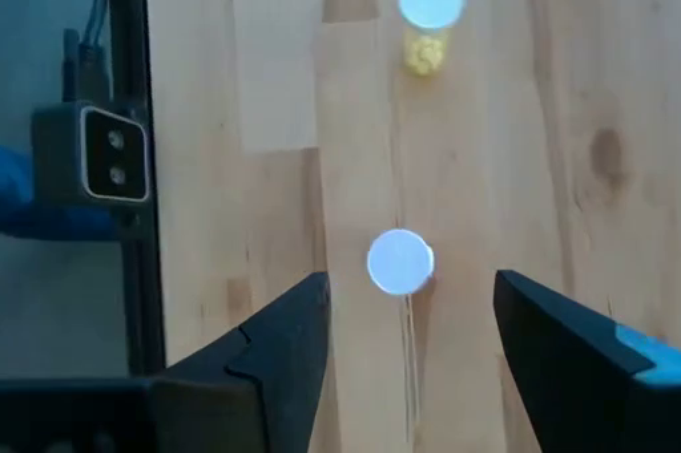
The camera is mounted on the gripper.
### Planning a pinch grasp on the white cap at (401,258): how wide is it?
Around 2.6 centimetres across.

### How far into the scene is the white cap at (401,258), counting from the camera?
Roughly 17.5 centimetres.

